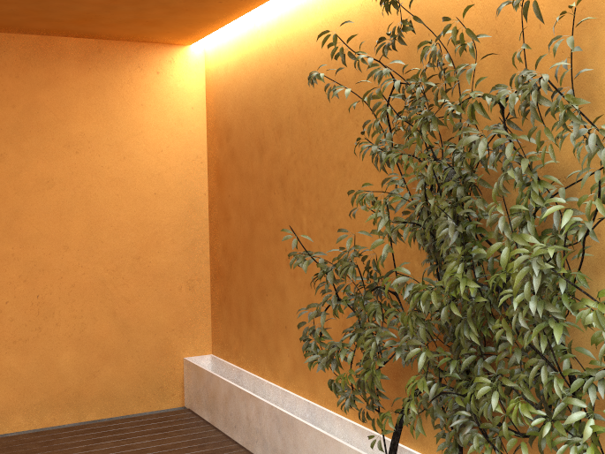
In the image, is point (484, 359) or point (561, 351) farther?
point (484, 359)

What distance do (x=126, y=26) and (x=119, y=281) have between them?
6.56 ft

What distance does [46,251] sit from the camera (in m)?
6.04

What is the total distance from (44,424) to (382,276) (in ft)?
11.9

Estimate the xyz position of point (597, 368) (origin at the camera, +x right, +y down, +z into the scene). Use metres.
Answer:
(1.00, 0.48, 2.67)

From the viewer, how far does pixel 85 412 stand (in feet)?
20.4

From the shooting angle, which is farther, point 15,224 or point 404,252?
point 15,224

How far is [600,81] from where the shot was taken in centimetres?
285

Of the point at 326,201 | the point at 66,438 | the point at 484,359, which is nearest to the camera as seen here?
the point at 484,359

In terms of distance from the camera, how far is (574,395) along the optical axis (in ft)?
9.14

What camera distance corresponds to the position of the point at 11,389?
5.96m

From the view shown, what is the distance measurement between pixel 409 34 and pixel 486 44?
604 millimetres

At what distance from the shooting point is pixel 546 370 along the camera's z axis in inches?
105

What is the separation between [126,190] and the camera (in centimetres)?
631

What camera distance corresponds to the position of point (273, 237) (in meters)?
5.47

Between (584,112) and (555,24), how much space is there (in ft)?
1.26

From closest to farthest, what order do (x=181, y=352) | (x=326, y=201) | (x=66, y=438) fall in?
(x=326, y=201), (x=66, y=438), (x=181, y=352)

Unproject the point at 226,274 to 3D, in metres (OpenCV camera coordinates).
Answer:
(-0.61, 0.38, 6.30)

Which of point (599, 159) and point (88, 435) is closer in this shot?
point (599, 159)

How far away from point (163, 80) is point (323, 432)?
334 cm

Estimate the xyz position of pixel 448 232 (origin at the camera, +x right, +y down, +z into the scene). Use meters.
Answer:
(0.58, 0.02, 3.11)

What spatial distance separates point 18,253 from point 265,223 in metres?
1.92

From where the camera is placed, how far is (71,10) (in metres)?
5.21
